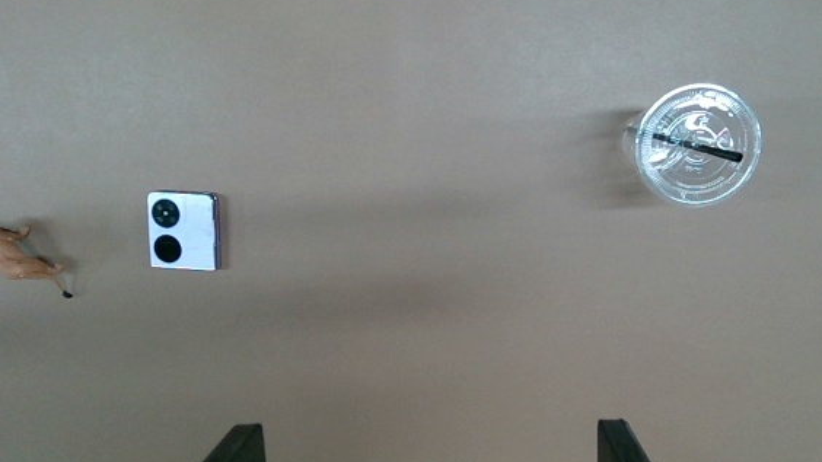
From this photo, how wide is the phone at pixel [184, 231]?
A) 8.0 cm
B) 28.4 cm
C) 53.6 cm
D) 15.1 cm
A
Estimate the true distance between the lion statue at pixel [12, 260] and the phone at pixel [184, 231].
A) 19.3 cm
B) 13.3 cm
A
